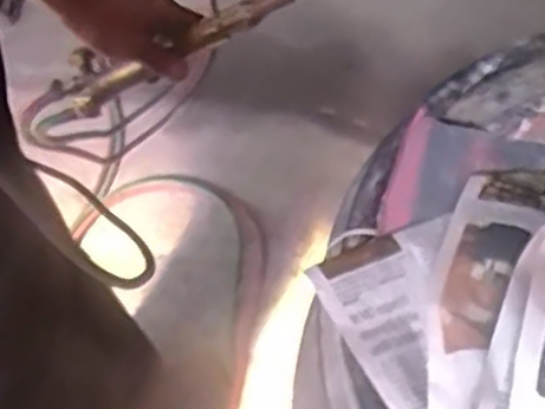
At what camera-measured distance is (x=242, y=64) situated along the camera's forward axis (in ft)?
6.627

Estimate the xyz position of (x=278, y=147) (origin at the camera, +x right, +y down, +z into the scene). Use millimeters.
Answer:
(12, -113, 1749)

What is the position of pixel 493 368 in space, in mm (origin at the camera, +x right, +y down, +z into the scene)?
(110, 81, 442)

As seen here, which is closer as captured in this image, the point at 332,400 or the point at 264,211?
the point at 332,400

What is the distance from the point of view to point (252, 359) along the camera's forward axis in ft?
4.836

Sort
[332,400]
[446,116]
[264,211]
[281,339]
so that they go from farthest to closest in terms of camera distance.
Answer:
[264,211] > [281,339] > [446,116] > [332,400]

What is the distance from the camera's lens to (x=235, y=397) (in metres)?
1.415

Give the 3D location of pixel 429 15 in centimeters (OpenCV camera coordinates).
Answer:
(37.1, -44.4, 209.2)

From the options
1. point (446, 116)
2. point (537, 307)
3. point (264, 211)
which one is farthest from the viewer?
point (264, 211)

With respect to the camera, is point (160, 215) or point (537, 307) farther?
point (160, 215)

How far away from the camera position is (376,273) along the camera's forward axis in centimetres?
51.4

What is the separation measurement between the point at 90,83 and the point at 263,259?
79.2 cm

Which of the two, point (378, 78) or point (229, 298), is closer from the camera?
point (229, 298)

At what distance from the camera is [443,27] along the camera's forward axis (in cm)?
209.4

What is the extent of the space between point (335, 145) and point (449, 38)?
0.527 metres

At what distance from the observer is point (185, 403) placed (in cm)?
139.8

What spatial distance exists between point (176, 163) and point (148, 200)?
0.105 metres

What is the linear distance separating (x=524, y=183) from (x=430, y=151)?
6.1 cm

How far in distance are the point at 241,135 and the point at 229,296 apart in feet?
1.277

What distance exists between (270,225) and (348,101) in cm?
45.2

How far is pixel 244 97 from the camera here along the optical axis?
1991 mm

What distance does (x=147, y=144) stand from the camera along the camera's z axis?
177.6 centimetres

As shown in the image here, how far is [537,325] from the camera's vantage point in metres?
0.413
